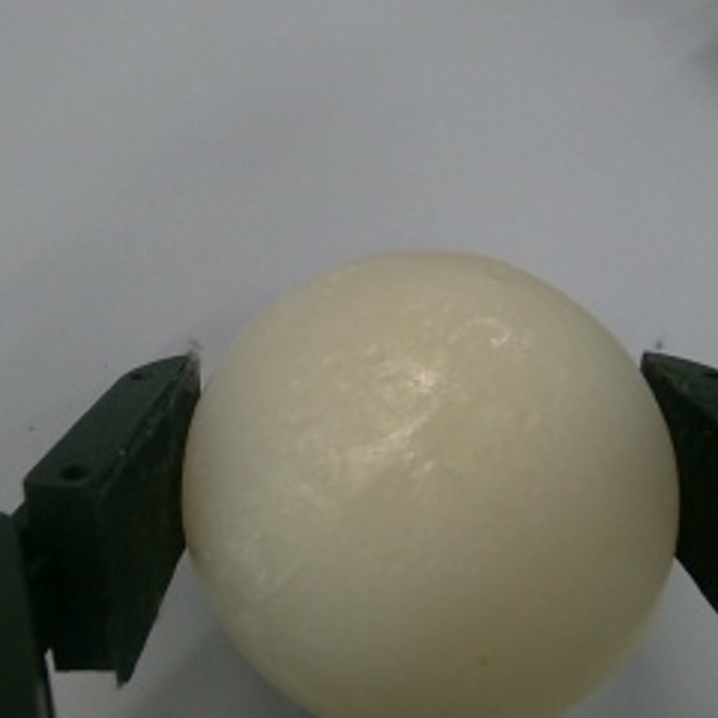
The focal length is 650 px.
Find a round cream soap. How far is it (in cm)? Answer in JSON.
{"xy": [432, 474], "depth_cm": 7.3}
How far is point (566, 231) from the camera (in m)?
0.150
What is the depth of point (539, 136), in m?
0.161
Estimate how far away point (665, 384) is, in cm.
9.0
